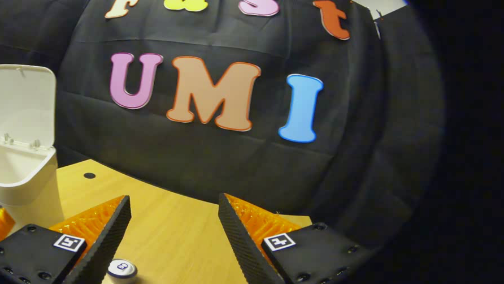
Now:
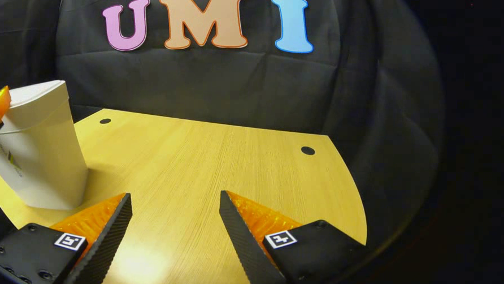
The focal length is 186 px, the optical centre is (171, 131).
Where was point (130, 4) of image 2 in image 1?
[142, 57]
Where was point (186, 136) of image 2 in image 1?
[169, 214]
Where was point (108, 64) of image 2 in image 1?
[105, 116]
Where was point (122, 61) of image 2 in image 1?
[120, 118]
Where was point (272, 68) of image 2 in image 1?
[269, 156]
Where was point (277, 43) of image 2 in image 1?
[281, 130]
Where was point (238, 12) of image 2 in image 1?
[250, 91]
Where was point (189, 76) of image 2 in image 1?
[184, 150]
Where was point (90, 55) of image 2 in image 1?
[89, 100]
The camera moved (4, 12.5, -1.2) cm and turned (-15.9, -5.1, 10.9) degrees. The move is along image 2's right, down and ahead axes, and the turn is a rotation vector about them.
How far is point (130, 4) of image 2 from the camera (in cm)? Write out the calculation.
Match in image 1: (142, 57)
Lens distortion: too large to triangulate
Depth by eye ≈ 68.5 cm
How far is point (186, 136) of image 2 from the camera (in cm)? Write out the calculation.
Match in image 1: (169, 214)
Lens distortion: too large to triangulate
Depth by eye ≈ 65.2 cm
